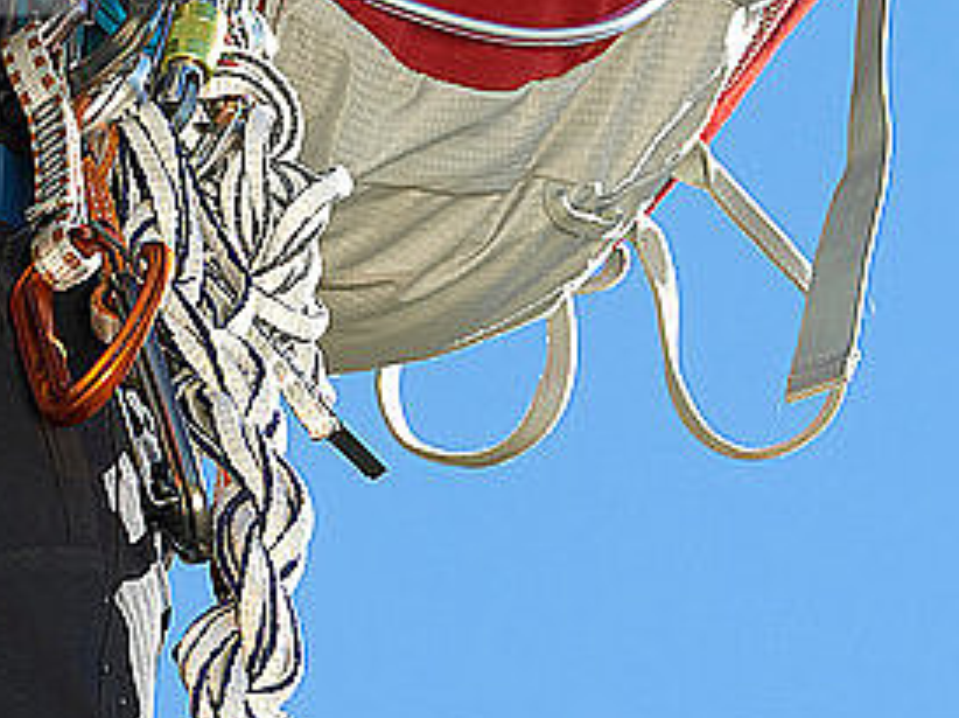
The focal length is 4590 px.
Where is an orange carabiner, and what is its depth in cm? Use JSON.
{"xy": [110, 355], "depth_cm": 163.2}
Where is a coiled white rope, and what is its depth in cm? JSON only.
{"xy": [239, 376], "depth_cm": 181.4}
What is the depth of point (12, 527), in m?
1.561
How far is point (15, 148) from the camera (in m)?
1.737
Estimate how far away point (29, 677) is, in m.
1.520
